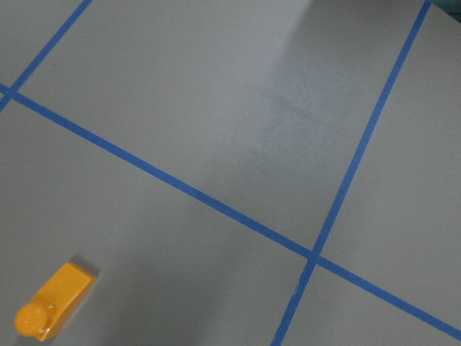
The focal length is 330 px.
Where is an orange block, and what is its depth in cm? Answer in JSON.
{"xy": [40, 320], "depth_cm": 29.2}
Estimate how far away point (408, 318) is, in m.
0.37
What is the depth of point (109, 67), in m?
0.41
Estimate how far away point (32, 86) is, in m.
0.39
